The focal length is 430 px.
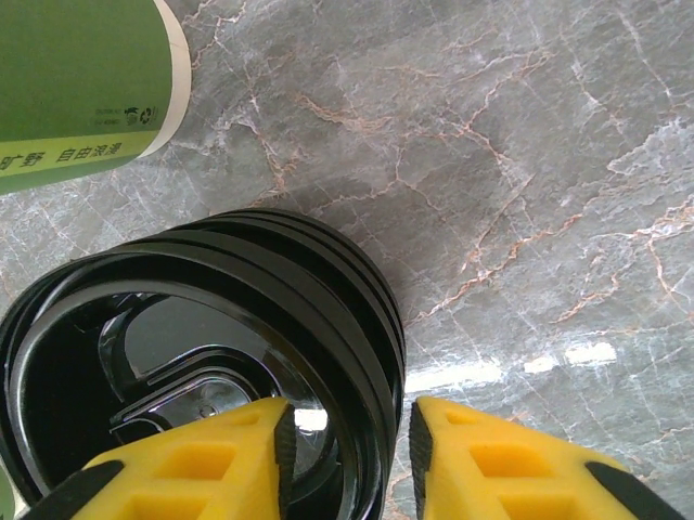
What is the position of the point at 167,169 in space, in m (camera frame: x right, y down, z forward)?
(-0.066, -0.031, 0.151)

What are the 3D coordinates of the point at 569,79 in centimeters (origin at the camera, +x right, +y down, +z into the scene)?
(6.1, -4.9, 11.7)

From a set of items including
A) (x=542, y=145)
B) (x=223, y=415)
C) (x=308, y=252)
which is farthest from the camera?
(x=542, y=145)

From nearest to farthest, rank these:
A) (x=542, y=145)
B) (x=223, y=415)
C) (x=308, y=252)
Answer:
(x=223, y=415), (x=308, y=252), (x=542, y=145)

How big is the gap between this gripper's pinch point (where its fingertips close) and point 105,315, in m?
0.061

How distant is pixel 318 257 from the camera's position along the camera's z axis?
0.334 feet

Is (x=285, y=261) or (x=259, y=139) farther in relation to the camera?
(x=259, y=139)

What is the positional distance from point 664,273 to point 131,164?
0.589ft

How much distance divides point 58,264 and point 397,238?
0.462 ft

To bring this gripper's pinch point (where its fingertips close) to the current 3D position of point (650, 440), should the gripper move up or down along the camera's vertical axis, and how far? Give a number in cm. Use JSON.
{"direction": "down", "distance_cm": 2.5}

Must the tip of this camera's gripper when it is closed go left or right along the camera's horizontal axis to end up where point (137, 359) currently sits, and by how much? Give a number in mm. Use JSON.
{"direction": "left", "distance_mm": 55}

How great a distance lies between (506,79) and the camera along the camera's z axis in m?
0.120

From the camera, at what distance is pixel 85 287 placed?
8.1cm

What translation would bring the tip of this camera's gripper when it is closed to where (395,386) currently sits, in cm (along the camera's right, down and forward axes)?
(1.0, -0.3, 1.0)

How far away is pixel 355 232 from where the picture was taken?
0.142 meters

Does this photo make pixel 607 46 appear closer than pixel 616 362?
Yes

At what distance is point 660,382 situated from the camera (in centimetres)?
13.2

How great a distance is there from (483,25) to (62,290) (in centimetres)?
12.4

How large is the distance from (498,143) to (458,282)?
0.147ft

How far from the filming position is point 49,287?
0.084 m

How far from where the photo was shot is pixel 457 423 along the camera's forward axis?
0.077 meters

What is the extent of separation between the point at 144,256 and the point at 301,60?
83 mm

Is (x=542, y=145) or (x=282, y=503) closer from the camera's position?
(x=282, y=503)

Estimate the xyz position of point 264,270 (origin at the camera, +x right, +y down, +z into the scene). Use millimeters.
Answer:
(-17, 3, 82)

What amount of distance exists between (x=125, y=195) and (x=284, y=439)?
119mm

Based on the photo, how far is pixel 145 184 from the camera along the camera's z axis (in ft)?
0.507

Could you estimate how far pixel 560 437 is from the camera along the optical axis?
145mm
